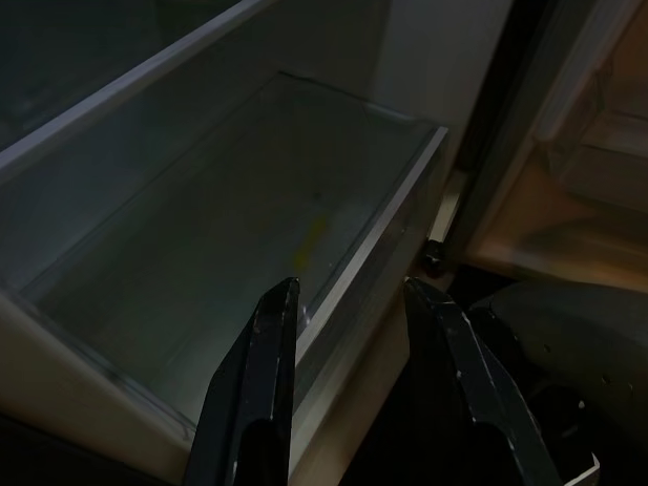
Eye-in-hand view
What's the depth to the spot at [435, 125]? Round it. Reply in plain English.

Roughly 54cm from the viewpoint.

Please verify whether the lens is less than 10cm from the spot at [220, 23]. Yes or no?

No.

is the spot at [610, 138] behind the spot at [387, 376] depth-wise
Yes or no?

No.

Please tell me the depth of the spot at [430, 305] as seen from the camera. Round it. Reply in plain English.

The camera is 9cm from the spot at [430, 305].

How far is the spot at [610, 138] located from the spot at [387, 376]? Round it. Reply in plain English.

They're about 45cm apart.

Between the spot at [631, 367] and the spot at [290, 307], which is at greater depth? Reply in plain English.

The spot at [631, 367] is further away.

Can you estimate how far the spot at [435, 125] is from the spot at [430, 305]? Round it. Reply in plain English.

Roughly 49cm in a straight line.

